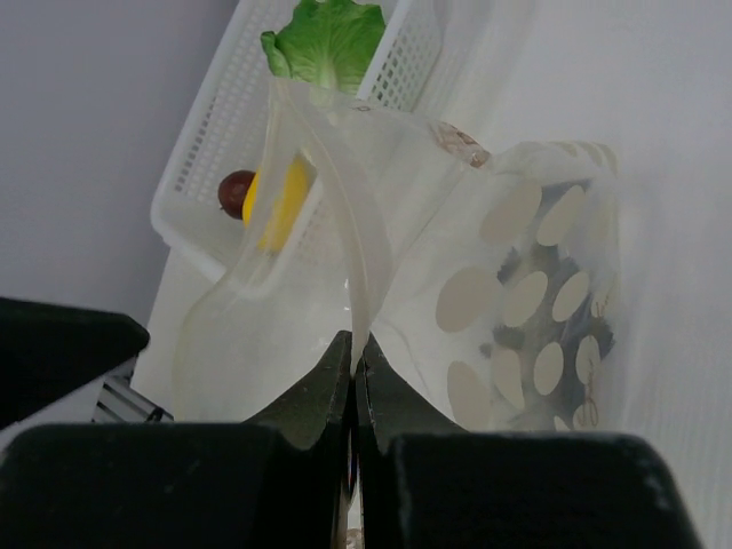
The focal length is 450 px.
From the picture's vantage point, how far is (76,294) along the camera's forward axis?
672 millimetres

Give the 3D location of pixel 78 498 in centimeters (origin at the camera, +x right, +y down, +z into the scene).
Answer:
(-2.0, 1.5, 3.0)

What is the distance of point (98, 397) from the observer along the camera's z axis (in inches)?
28.49

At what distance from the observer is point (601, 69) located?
352 mm

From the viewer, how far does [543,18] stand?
0.394 m

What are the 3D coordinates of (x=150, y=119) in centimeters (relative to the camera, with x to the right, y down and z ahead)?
(-34.8, -25.7, 71.8)

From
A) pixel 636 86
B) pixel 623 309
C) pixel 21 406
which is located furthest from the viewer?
pixel 636 86

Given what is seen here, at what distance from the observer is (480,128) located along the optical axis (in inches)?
16.03

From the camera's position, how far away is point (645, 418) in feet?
0.927

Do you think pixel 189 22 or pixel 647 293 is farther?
pixel 189 22

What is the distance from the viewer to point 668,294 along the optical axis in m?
0.291

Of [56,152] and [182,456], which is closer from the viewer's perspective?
[182,456]

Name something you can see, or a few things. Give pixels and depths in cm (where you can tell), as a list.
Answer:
- basket [217, 133]: 54.3 cm
- zip-top bag [515, 297]

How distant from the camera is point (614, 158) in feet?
1.084

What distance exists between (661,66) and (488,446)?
1.303ft

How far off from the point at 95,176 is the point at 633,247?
0.707 metres

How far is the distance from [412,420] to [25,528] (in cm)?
5.9

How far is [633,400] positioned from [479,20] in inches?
14.60
